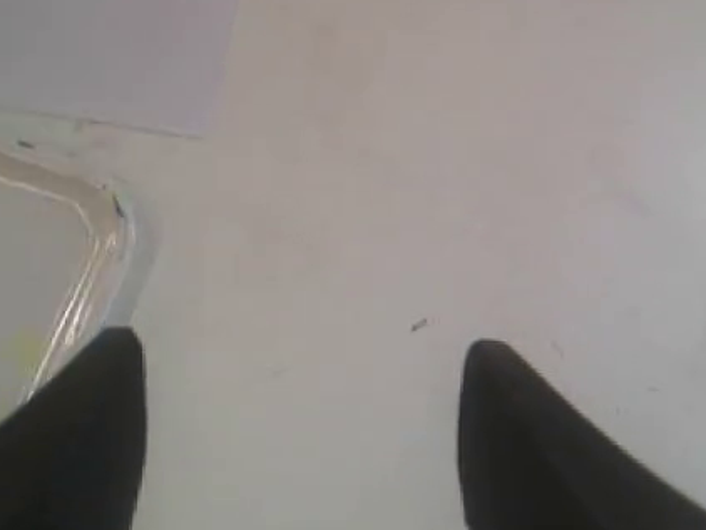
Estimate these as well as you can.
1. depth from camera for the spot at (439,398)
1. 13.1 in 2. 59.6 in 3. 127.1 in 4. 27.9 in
1
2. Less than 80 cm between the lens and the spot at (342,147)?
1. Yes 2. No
1
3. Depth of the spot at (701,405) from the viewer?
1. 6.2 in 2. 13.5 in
2
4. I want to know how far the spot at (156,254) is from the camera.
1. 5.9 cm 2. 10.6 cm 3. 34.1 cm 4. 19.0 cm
3
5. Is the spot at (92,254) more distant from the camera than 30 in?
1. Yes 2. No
2
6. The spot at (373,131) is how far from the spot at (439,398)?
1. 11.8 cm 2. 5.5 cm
1
